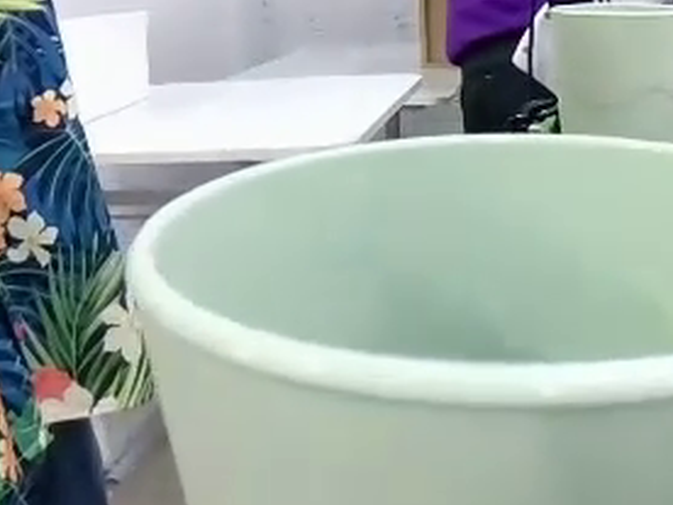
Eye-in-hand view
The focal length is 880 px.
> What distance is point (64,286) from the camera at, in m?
0.471 m
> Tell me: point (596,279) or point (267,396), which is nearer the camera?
point (267,396)
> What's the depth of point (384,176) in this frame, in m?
0.120 m
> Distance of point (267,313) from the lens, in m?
0.110 m
